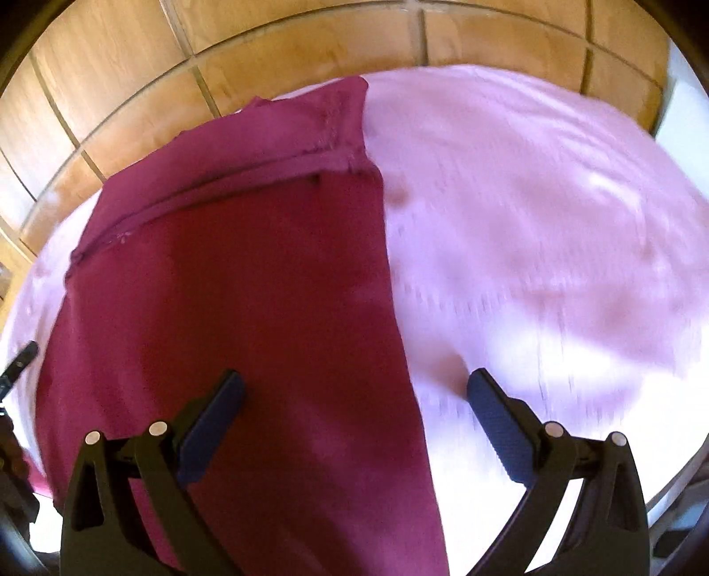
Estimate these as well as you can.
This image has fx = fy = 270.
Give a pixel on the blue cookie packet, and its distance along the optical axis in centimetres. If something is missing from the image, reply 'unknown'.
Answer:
unknown
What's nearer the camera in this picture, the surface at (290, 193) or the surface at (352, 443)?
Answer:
surface at (352, 443)
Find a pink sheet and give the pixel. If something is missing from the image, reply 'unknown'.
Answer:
(553, 221)
